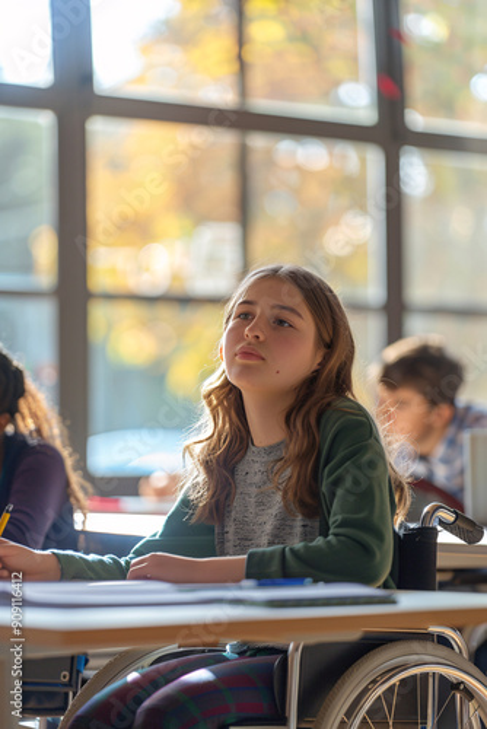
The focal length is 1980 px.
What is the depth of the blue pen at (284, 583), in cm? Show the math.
Edges: (256, 583), (312, 582)
Actual size parallel to the image plane ≈ 7.4 cm
Size in the image = √((312 - 256)² + (583 - 582)²) = 56 px
Distance = focal length × actual size / size in the image = 1980 × 7.4 / 56 = 261.6 cm
